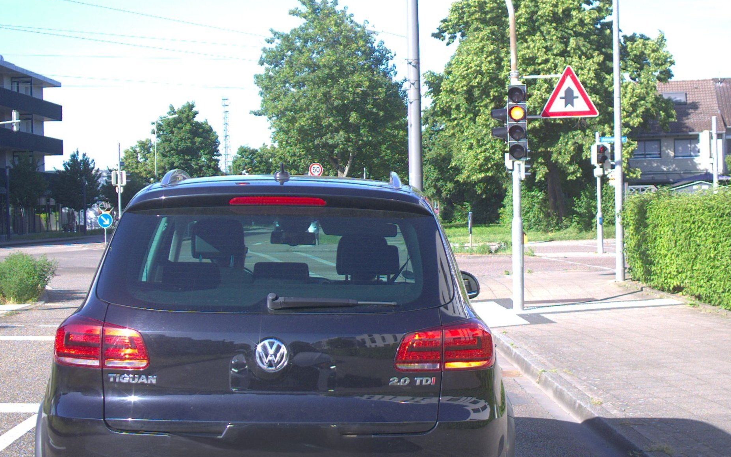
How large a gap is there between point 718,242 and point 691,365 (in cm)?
621

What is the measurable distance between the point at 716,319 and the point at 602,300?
15.6ft

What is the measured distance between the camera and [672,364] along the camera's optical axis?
12343 millimetres

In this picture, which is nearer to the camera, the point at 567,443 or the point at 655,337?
the point at 567,443

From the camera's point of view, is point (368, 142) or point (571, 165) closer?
point (571, 165)

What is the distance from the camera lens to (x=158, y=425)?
467cm

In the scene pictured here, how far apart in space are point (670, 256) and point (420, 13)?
32.0 m

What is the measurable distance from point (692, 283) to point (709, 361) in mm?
7640

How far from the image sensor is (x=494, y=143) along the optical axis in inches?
1958

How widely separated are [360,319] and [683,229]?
52.4 feet

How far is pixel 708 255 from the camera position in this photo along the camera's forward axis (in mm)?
18770

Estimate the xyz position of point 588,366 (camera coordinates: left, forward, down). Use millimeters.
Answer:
(-2051, 12422, 1266)

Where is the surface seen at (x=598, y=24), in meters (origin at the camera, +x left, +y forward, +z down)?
(-8.91, 51.54, -7.75)

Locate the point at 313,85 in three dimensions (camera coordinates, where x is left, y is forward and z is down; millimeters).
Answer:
(2605, 67273, -7091)

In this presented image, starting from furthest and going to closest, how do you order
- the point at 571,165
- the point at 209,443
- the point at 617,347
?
the point at 571,165, the point at 617,347, the point at 209,443

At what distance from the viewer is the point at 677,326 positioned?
16021 millimetres

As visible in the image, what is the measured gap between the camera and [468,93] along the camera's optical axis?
4958cm

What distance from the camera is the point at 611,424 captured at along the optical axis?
30.3ft

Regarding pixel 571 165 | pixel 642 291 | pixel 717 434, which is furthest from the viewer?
pixel 571 165

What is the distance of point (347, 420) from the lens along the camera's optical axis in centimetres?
468

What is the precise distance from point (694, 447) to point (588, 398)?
214 cm

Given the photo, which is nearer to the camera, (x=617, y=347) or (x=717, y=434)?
(x=717, y=434)

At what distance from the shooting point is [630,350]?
44.7 feet
